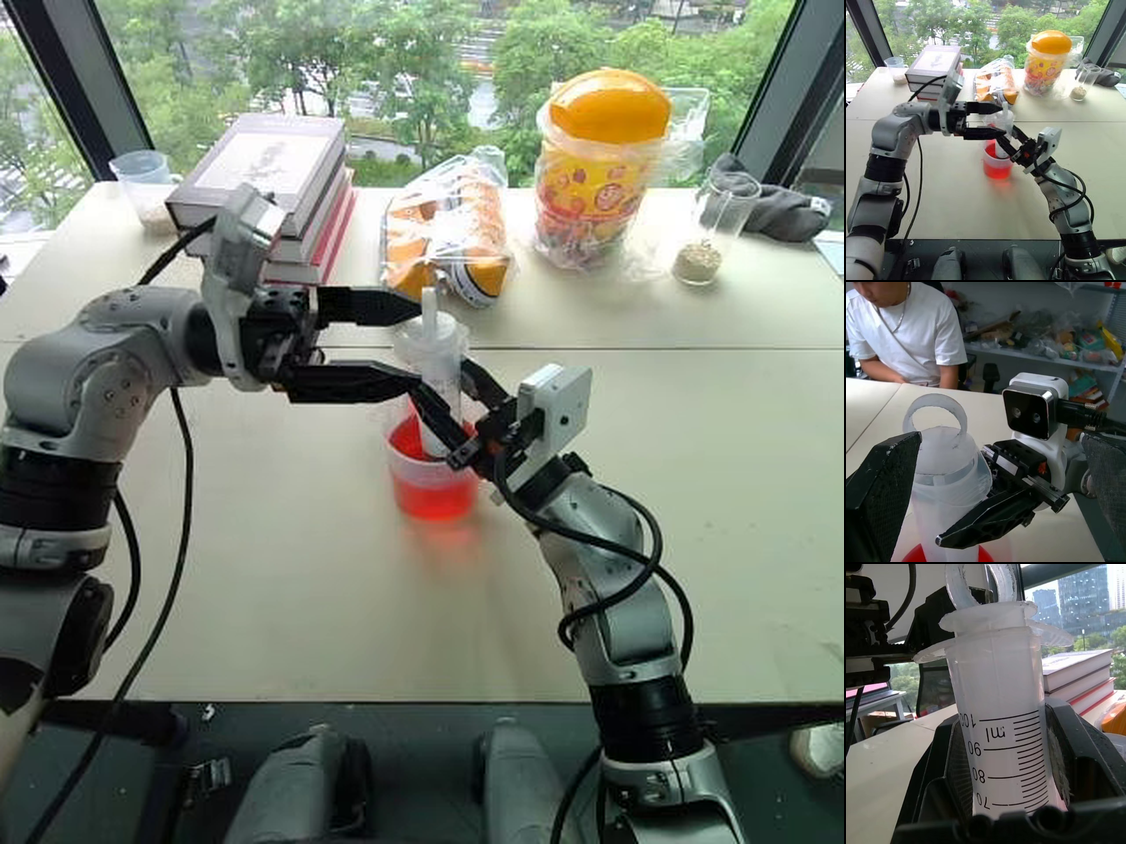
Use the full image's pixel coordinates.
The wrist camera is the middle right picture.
Of point column 1089, row 359 and the white T-shirt at pixel column 902, row 335, the camera is farther from point column 1089, row 359.
From where the picture was taken, point column 1095, row 463 is about 8.9 centimetres away.
Point column 1013, row 457 is at a depth of 17.5 centimetres.
